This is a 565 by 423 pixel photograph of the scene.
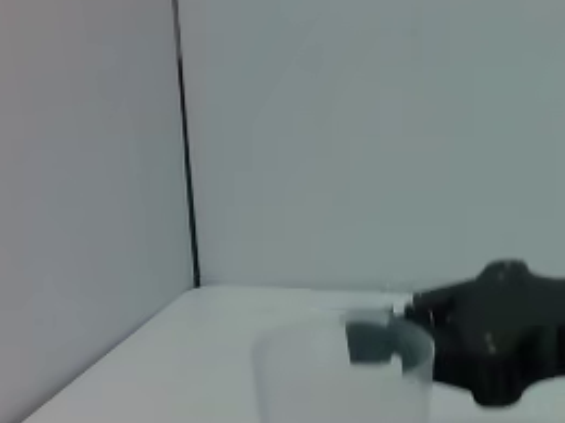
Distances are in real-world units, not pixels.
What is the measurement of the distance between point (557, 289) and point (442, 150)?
0.325 m

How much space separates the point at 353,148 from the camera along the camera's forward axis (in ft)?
2.831

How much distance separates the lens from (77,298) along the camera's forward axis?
770mm

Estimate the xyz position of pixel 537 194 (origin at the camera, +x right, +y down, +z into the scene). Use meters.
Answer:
(0.162, -0.011, 0.834)

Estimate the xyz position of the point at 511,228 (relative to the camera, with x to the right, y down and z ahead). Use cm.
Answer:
(14.8, 1.1, 84.6)

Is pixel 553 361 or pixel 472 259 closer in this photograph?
pixel 553 361

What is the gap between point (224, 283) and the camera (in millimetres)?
917

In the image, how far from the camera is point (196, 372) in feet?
2.526

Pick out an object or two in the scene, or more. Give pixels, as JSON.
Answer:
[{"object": "clear grain cup", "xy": [337, 417]}]

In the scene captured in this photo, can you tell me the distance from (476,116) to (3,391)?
1.101ft

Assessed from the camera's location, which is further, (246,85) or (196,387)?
(246,85)

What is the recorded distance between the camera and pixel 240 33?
34.02 inches

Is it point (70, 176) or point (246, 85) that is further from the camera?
point (246, 85)

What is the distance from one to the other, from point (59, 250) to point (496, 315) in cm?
30.6

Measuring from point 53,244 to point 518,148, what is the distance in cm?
29.4

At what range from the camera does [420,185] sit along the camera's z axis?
0.856m

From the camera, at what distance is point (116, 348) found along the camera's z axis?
2.677 feet

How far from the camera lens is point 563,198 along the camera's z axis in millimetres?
829
